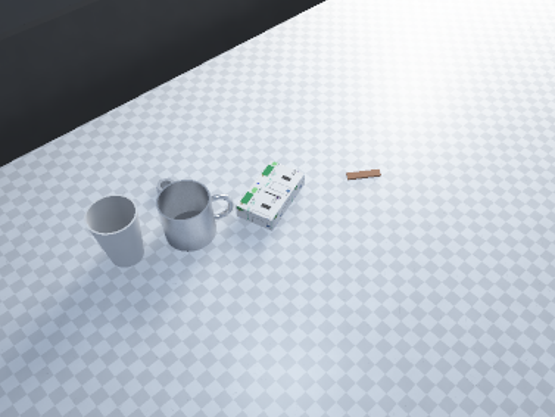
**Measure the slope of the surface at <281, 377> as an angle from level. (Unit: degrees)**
0°

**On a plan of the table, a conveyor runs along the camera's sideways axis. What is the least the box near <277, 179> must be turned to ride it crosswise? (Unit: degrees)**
32°

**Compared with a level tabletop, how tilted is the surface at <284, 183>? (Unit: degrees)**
1°

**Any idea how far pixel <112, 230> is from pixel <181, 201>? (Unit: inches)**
5 in

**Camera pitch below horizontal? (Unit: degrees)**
51°

